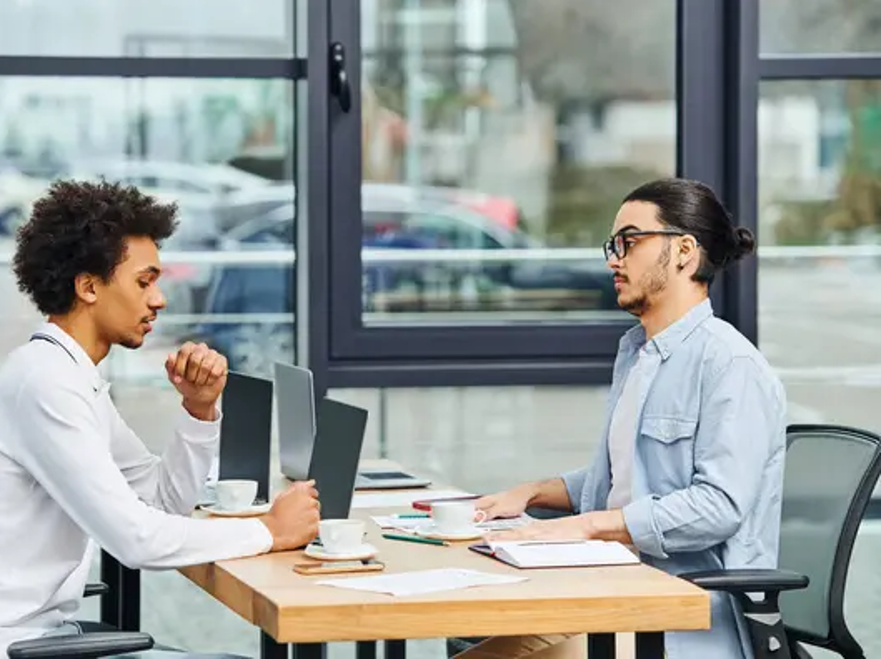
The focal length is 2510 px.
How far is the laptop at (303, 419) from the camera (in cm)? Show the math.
Edges: (276, 361), (413, 488)
Physical size ≈ 41.1 cm
Apparent size = √((413 - 276)² + (488 - 361)²) = 187 px
Depth = focal length · physical size / apparent size = 2510 · 41.1 / 187 = 551.7 cm
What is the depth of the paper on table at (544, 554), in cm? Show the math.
Edges: (481, 554), (636, 555)
Physical size ≈ 24.8 cm
Apparent size = √((636 - 481)² + (555 - 554)²) = 155 px
Depth = focal length · physical size / apparent size = 2510 · 24.8 / 155 = 401.6 cm
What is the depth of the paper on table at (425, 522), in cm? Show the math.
Edges: (371, 519), (534, 519)
Physical size ≈ 30.2 cm
Apparent size = 534 - 371 = 163 px
Depth = focal length · physical size / apparent size = 2510 · 30.2 / 163 = 465.0 cm
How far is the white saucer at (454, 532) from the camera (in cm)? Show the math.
Edges: (414, 531), (485, 533)
Physical size ≈ 12.4 cm
Apparent size = √((485 - 414)² + (533 - 531)²) = 71 px
Depth = focal length · physical size / apparent size = 2510 · 12.4 / 71 = 438.4 cm
